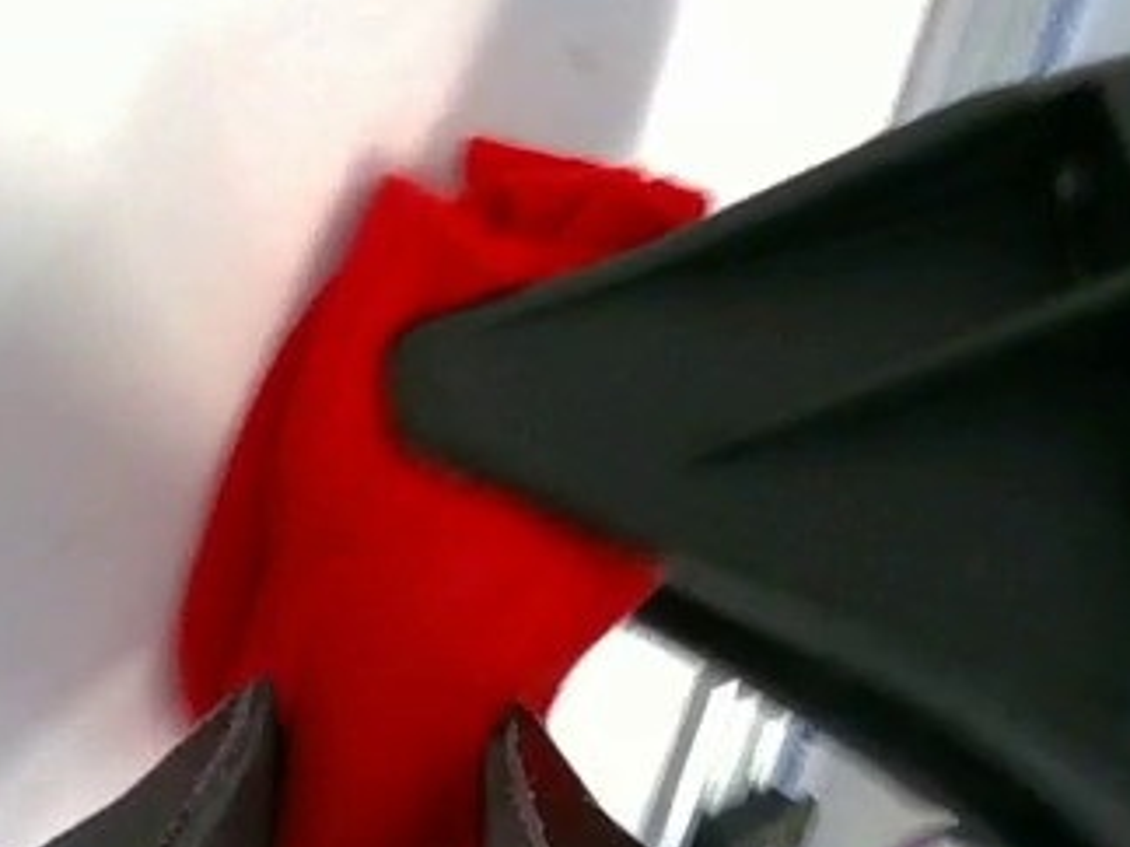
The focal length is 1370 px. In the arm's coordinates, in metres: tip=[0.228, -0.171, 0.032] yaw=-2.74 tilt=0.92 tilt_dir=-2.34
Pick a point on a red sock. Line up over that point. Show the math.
Red sock: pixel (407, 600)
Where the gripper would land: (381, 728)
Gap right in the image ≈ 0.007 m
Gap up in the image ≈ 0.013 m
Image right, in the arm's axes = (cos(yaw), sin(yaw)) = (cos(-2.74), sin(-2.74)) = (-0.920, -0.391)
Image up, in the arm's axes = (-sin(yaw), cos(yaw)) = (0.391, -0.920)
Move = gap right × image right + gap up × image up = 0.007 × (-0.920, -0.391) + 0.013 × (0.391, -0.920) = (-0.001, -0.015) m
Goal = tip + move = (0.228, -0.171) + (-0.001, -0.015) = (0.227, -0.186) m
Length of the move = √((-0.001)² + (-0.015)²) = 0.015 m
Lined up before the move (within 0.02 m)? 0.015 < 0.02, so yes
